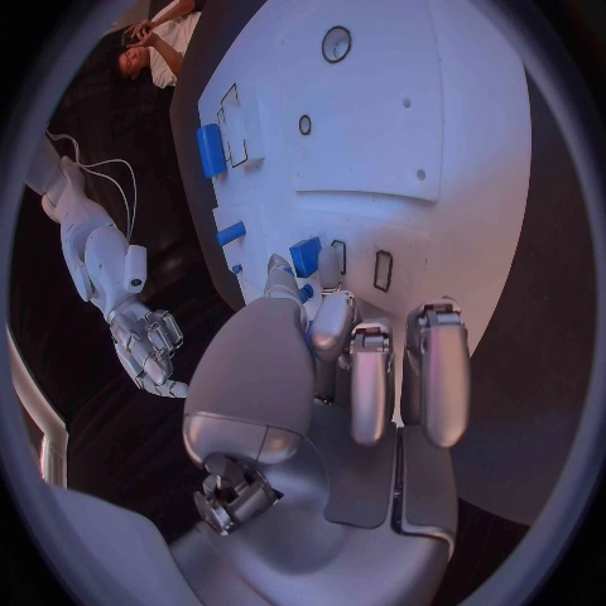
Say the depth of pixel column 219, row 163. The camera is 190 millimetres from pixel column 219, row 163.
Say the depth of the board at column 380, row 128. The camera is 72 millimetres from the board at column 380, row 128.
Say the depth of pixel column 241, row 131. The camera is 131 millimetres from pixel column 241, row 131.
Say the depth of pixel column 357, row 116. The camera is 77 millimetres from pixel column 357, row 116.
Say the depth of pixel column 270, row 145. The camera is 140 millimetres from pixel column 270, row 145.
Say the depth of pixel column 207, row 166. The camera is 185 millimetres from pixel column 207, row 166.
